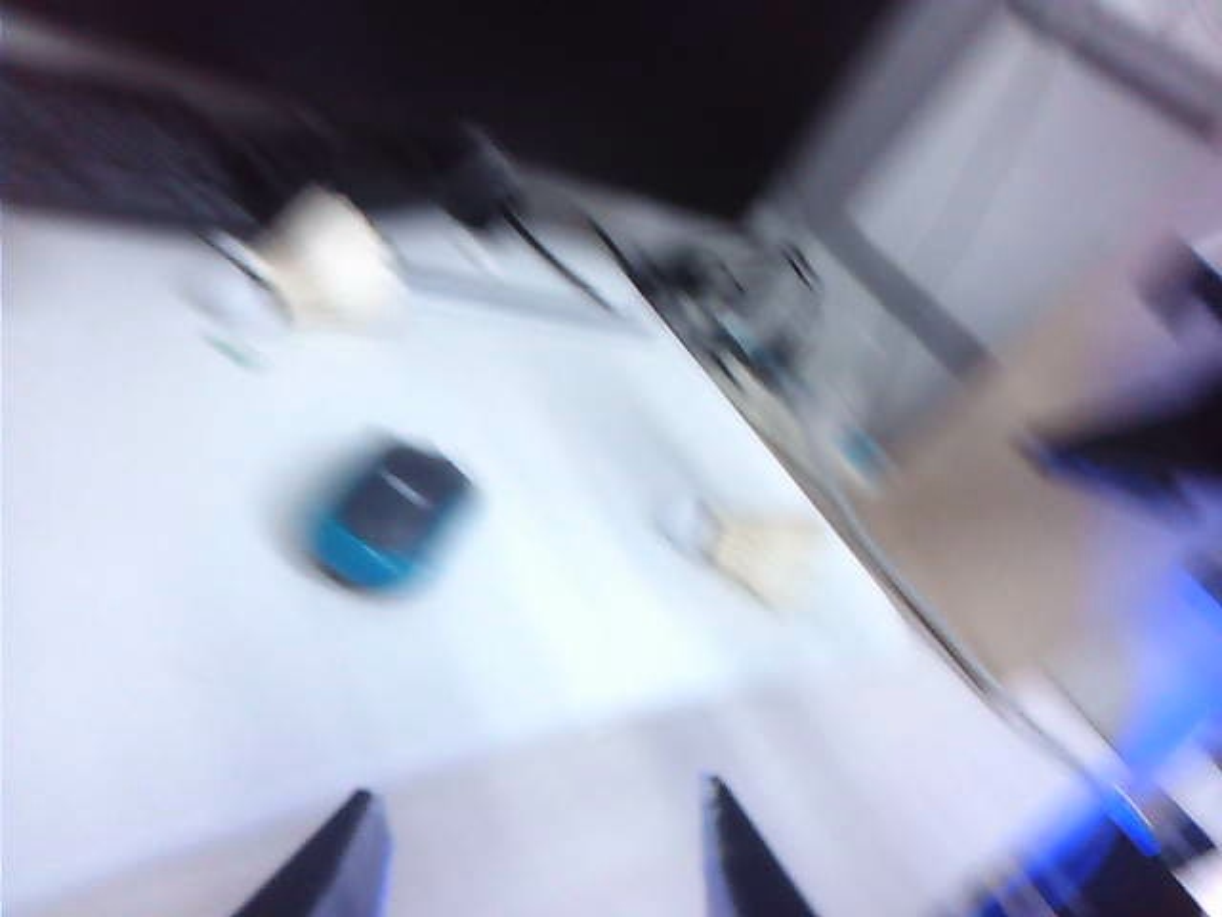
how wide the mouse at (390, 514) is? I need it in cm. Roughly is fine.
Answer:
5 cm
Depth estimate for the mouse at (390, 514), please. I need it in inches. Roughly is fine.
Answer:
14 in
